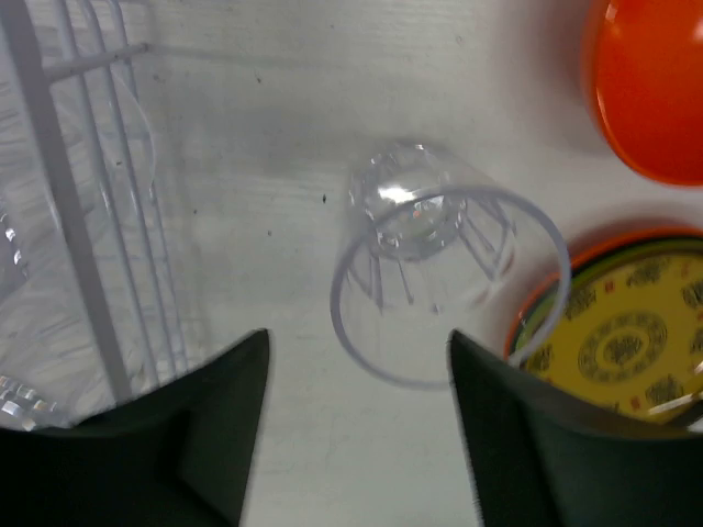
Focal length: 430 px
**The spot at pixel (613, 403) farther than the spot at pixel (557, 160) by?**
around 2.5 inches

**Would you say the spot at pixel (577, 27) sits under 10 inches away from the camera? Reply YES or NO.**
YES

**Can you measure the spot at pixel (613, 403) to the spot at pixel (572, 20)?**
around 9.1 inches

